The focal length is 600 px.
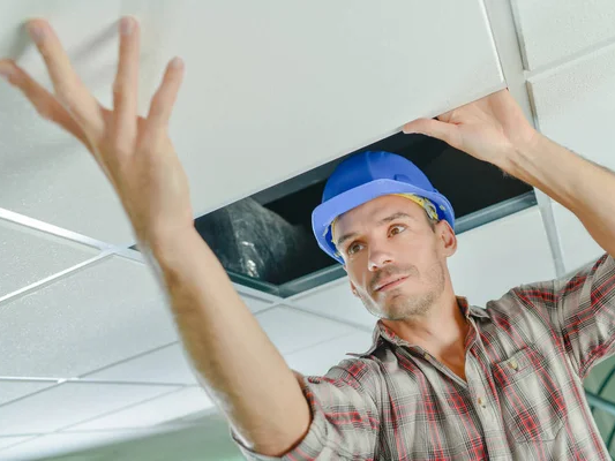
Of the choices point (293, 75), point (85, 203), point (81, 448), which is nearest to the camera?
point (293, 75)

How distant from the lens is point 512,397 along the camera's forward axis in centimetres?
140

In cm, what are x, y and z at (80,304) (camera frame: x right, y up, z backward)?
(-75, -25, -200)

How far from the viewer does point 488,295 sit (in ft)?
9.16

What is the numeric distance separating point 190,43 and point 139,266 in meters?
0.96

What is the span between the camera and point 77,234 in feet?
5.22

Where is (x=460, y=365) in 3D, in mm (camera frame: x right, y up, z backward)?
(408, -360, -1576)

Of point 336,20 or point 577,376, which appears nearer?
point 336,20

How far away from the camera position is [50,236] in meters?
1.58

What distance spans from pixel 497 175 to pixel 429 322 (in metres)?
0.70

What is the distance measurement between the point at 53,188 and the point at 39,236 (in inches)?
9.7

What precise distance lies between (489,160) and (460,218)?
0.69 meters

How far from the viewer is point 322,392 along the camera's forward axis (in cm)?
121

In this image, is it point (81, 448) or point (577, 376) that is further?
point (81, 448)

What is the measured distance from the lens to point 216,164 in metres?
1.41

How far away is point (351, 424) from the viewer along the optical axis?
1.23 meters

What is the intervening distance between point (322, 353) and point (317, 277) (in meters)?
1.28

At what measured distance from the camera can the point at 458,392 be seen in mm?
1420

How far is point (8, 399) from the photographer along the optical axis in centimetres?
284

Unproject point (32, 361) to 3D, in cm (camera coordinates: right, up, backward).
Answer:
(-109, -52, -238)

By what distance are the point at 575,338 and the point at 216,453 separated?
4.34 meters

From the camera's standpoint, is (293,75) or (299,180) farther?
(299,180)

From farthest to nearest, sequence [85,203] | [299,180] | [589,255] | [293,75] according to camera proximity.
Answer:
[589,255], [299,180], [85,203], [293,75]
